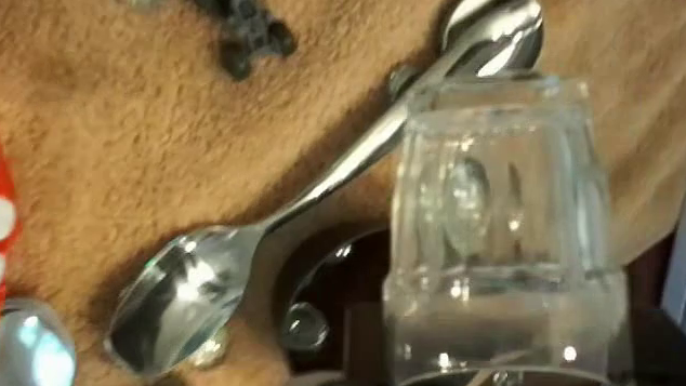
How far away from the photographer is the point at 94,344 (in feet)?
0.937

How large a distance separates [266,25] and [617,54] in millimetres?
167

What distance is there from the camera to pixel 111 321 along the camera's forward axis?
277 mm

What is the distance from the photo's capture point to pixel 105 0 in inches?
10.25

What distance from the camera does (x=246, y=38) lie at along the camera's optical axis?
276mm

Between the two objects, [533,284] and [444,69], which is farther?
[444,69]

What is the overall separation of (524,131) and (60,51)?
6.20 inches

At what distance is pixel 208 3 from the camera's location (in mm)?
270

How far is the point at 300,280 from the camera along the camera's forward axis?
0.975 ft

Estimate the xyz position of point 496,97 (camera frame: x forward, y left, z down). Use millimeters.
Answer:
(177, -34, -21)

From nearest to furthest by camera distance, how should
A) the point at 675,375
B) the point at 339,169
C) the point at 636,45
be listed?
the point at 675,375, the point at 339,169, the point at 636,45

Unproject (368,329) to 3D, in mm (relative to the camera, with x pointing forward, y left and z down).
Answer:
(149, -5, 26)

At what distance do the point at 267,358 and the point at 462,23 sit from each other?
15.4 centimetres

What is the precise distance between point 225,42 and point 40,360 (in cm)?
12.4

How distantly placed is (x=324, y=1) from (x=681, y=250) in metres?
0.234

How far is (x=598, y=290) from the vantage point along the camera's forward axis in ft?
0.507

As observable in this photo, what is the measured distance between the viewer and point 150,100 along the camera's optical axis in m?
0.274

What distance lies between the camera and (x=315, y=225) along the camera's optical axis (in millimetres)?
313

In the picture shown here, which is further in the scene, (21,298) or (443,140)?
(21,298)

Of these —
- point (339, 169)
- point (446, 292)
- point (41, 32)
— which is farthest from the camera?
point (339, 169)

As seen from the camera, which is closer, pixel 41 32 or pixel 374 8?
pixel 41 32

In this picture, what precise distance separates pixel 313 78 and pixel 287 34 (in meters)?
0.021

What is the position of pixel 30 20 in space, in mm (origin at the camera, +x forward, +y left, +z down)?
(252, 96, -53)
